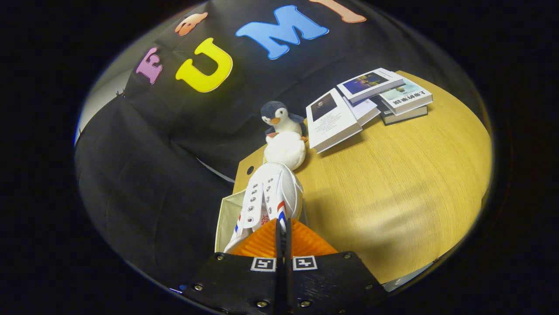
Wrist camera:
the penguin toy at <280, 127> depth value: 54.3 cm
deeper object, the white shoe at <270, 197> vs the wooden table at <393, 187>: the wooden table
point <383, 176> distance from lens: 28.6 cm
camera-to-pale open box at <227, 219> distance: 35.4 cm
